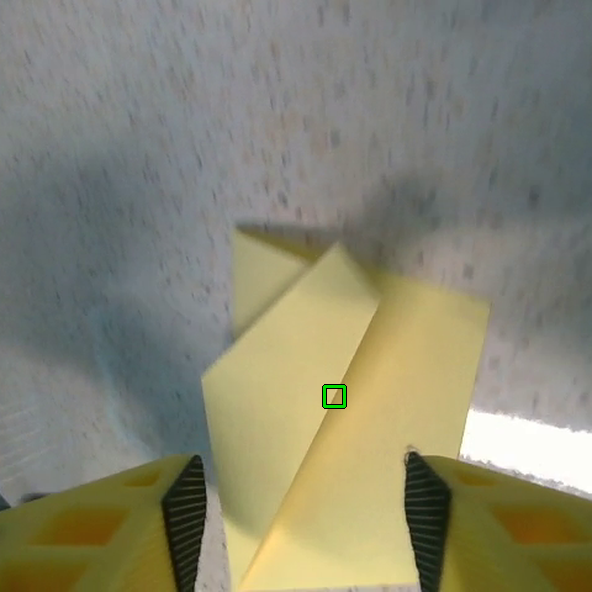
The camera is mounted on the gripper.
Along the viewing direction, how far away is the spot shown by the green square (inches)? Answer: 6
